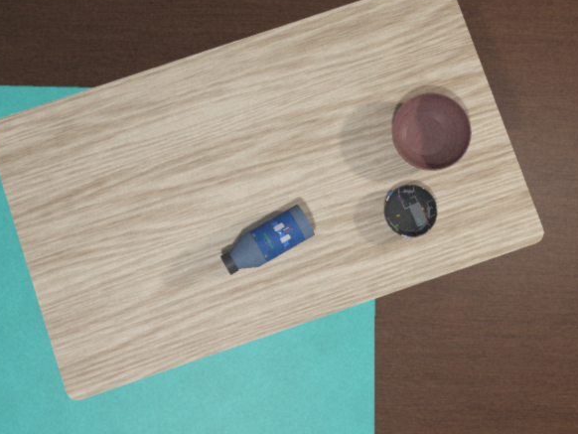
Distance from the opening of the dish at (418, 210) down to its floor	18 millimetres
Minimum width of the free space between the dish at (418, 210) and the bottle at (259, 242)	100 millimetres
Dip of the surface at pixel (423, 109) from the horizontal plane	37 degrees
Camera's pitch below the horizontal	85 degrees
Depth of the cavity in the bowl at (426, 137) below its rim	34 millimetres
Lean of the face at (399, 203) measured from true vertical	90 degrees
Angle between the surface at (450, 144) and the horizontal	36 degrees
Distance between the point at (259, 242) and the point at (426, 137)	283 millimetres
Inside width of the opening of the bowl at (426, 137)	104 millimetres
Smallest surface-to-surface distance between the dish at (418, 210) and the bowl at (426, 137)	22 millimetres
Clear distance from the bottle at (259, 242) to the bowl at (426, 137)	154 millimetres
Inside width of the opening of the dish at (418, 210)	70 millimetres
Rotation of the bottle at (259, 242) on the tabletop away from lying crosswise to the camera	30 degrees
